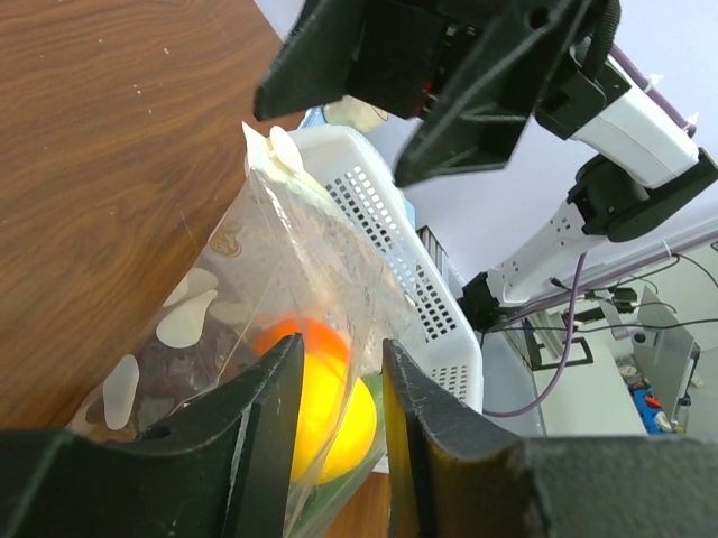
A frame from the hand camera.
In this picture, how far from the camera is point 609,253?

983 mm

Depth estimate for point 502,268, please.

673 mm

Point 623,186 is how far from the camera?

487 mm

How far back from the lens is point 208,433?

70 mm

Which object lies further away from the lens, point 255,416 or point 451,379?

point 451,379

Find the distance between point 208,433 and point 157,37.

525 mm

Let me check the distance from point 451,379 to point 255,416.

487 mm

What is the depth value of point 157,37?

467 mm

